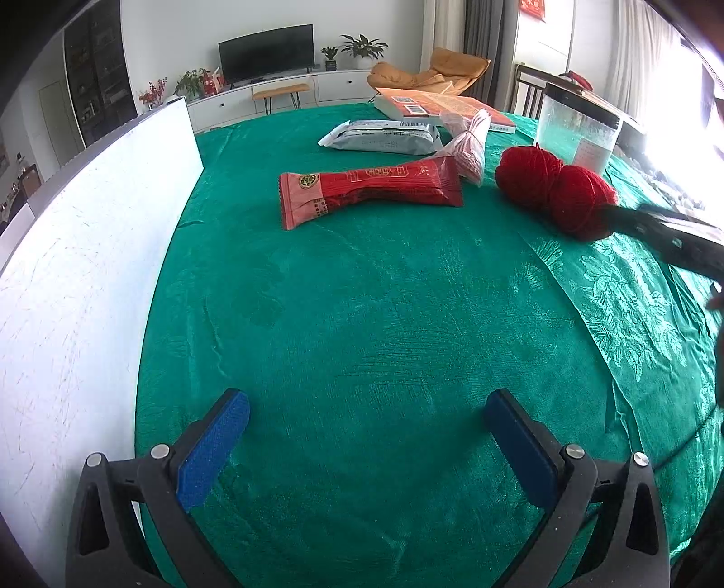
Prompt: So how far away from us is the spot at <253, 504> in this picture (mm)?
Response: About 84 mm.

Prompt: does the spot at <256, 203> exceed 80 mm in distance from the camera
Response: Yes

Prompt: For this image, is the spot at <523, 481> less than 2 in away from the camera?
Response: No

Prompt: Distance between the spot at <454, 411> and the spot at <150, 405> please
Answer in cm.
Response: approx 14.7 cm

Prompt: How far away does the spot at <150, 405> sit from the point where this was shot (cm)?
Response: The spot at <150, 405> sits about 10.4 cm away.

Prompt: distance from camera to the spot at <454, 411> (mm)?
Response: Close to 109 mm.

